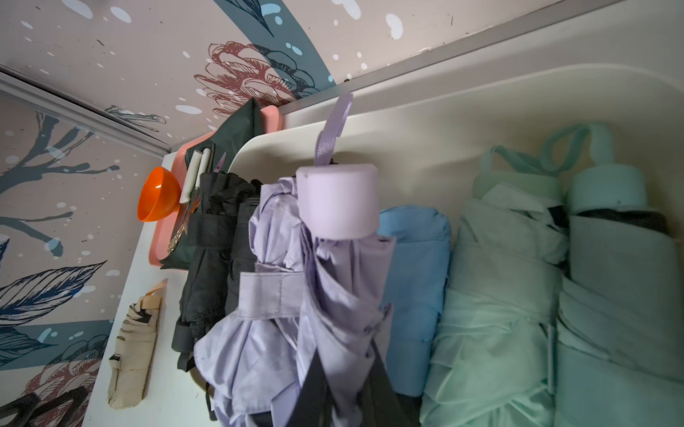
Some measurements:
does the camera sit more than 30 centimeters from pixel <100, 244> Answer: Yes.
Quick one: depth of pixel <231, 328> (centimeters)? Answer: 16.9 centimeters.
Please report the distance between the lens and pixel <306, 269>. Report lengths in centimeters. Answer: 8.2 centimeters.
Please tell me the depth of pixel <281, 75> as seen from the camera. Report lengths in centimeters. Answer: 39.8 centimeters.
So how far away from us is pixel <423, 186> in this picture (centimeters)? Answer: 23.7 centimeters.
For this image, determine the depth of pixel <359, 332>. Report lengths in centimeters. Answer: 7.3 centimeters.
